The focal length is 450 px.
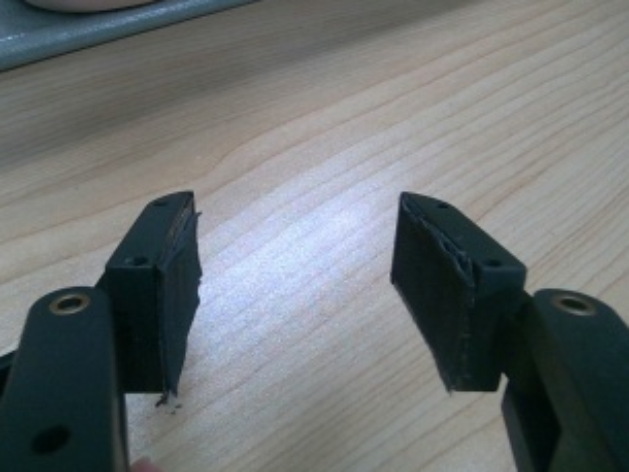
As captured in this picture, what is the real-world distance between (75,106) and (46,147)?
2.1cm

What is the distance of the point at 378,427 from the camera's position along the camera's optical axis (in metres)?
0.129

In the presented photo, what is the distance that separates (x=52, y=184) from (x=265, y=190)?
7.1cm

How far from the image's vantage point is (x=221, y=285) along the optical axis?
13.7 centimetres

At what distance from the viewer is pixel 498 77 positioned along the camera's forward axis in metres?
0.230

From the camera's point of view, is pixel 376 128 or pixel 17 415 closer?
pixel 17 415

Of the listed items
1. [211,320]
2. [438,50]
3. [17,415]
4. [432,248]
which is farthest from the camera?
[438,50]

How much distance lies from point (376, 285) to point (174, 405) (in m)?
0.074

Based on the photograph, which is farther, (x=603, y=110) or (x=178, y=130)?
(x=603, y=110)

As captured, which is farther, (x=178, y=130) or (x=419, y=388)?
(x=178, y=130)

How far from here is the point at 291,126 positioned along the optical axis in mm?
178

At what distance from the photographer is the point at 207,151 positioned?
0.161 meters

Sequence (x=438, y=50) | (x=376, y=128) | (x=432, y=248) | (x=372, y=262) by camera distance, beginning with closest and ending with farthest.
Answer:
(x=432, y=248) → (x=372, y=262) → (x=376, y=128) → (x=438, y=50)

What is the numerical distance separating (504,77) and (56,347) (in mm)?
235

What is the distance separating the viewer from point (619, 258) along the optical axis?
0.189 m

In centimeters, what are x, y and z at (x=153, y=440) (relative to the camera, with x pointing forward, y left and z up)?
(11.1, 4.2, -5.3)

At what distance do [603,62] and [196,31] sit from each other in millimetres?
221

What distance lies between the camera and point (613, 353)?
6.6 cm

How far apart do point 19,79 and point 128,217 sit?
0.240 feet

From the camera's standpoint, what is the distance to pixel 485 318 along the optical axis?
8.1 cm

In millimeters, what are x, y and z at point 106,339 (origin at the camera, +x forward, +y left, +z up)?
(62, 30, -15)

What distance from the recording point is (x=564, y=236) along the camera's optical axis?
187 millimetres

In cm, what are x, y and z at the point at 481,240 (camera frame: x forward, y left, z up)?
(8.8, -3.1, -0.1)
